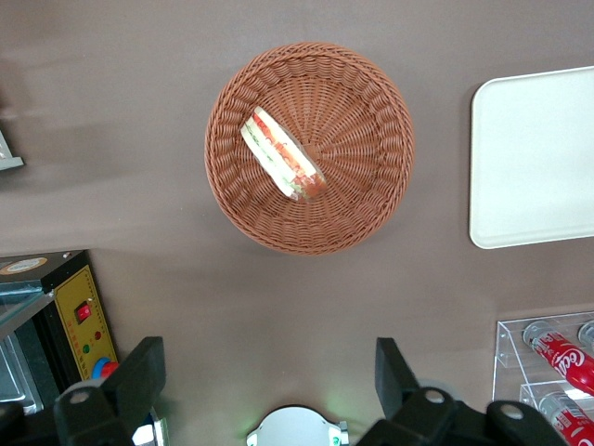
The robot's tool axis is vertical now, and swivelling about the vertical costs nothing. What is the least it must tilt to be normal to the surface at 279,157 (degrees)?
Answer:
about 46°
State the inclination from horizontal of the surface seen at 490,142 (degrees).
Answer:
about 1°
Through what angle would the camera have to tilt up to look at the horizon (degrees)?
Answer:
about 73°
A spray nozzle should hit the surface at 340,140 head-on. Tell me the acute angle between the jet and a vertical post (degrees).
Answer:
about 3°
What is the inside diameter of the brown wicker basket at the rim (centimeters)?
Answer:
about 27.3 cm
